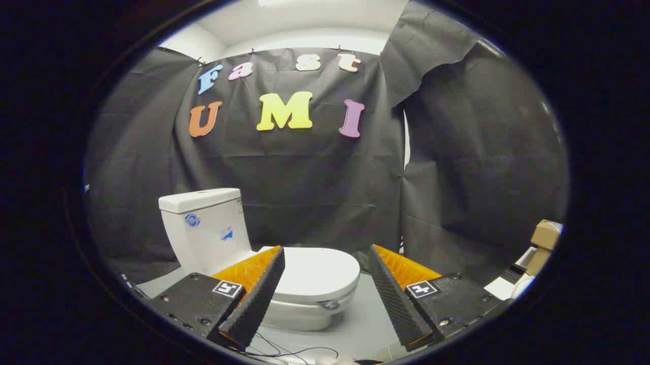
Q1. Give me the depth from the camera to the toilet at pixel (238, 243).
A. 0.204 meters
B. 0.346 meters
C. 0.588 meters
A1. C.

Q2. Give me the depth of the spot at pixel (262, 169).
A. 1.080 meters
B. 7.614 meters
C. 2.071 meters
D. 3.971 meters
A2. A.

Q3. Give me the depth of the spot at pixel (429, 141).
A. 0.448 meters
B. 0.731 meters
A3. B.

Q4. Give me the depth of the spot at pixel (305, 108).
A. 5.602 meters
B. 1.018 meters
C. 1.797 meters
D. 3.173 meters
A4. B.

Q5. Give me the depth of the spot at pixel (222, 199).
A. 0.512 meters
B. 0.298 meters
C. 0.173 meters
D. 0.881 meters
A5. A.

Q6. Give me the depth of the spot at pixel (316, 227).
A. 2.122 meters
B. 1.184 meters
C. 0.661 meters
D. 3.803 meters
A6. B.

